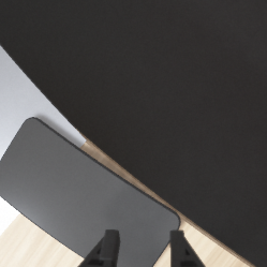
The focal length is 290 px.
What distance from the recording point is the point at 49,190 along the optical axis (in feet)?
0.729

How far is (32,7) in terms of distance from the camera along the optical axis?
0.906 metres

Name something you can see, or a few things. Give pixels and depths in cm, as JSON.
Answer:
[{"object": "phone", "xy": [81, 199], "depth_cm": 22.1}]

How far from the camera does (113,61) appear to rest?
0.880 meters

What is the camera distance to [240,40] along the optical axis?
88.2 cm

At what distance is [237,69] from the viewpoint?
0.872 m

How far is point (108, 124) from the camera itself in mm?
861

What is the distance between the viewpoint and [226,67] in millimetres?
873

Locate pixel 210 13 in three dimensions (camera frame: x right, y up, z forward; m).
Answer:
(0.256, 0.411, 0.892)

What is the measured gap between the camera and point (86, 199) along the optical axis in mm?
221
